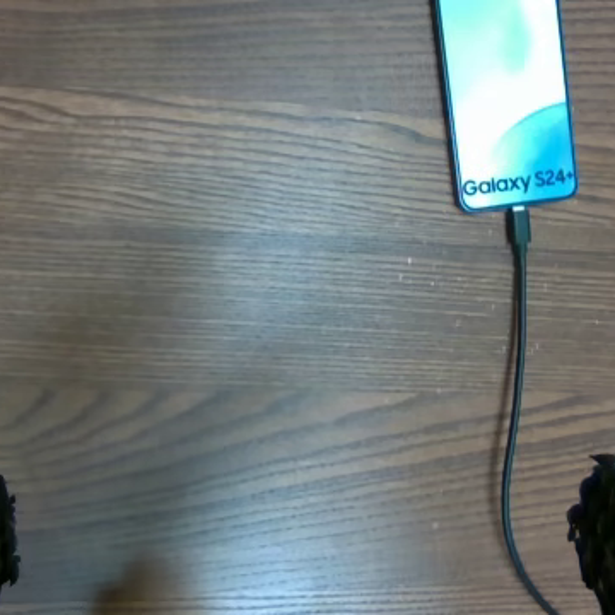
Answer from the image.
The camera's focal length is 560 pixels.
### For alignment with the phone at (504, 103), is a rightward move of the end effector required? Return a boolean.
True

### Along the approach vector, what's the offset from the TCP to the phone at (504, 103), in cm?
About 27.3 centimetres, forward only.

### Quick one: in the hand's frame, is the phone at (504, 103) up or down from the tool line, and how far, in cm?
Move 3.8 centimetres up.

